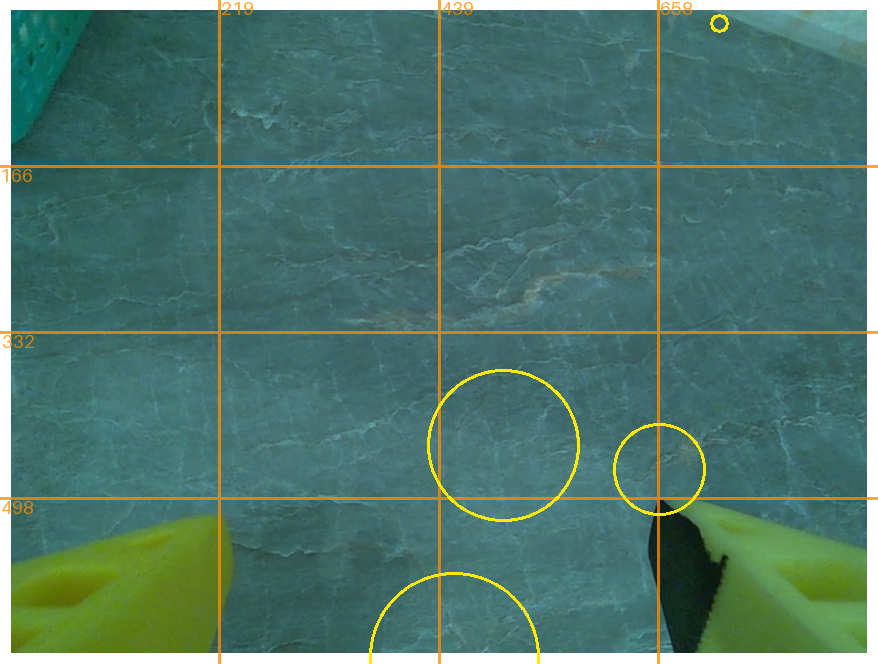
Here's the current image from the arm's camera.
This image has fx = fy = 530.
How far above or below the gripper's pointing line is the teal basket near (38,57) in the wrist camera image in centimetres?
8.0 cm up.

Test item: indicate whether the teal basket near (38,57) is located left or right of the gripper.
Left.

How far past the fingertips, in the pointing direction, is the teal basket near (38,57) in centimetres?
17.6 cm.

